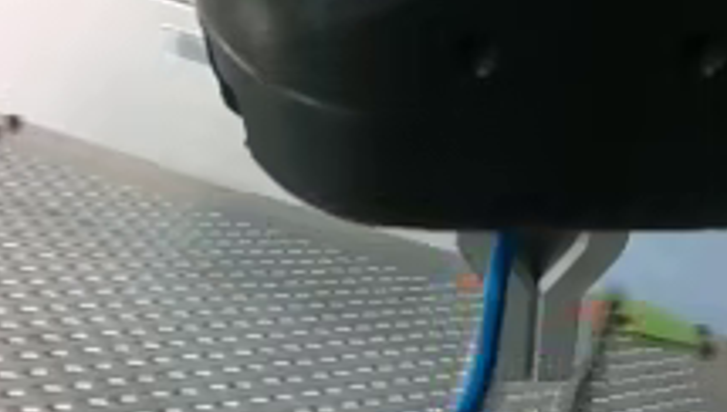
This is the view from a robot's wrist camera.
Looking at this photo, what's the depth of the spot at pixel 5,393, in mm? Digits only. 440
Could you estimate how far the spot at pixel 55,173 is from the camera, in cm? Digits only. 68.3
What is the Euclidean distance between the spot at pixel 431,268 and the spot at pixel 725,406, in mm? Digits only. 212
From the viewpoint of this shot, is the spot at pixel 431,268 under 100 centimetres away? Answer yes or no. yes
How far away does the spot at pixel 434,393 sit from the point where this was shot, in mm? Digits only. 523
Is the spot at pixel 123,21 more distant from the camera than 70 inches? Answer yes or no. no
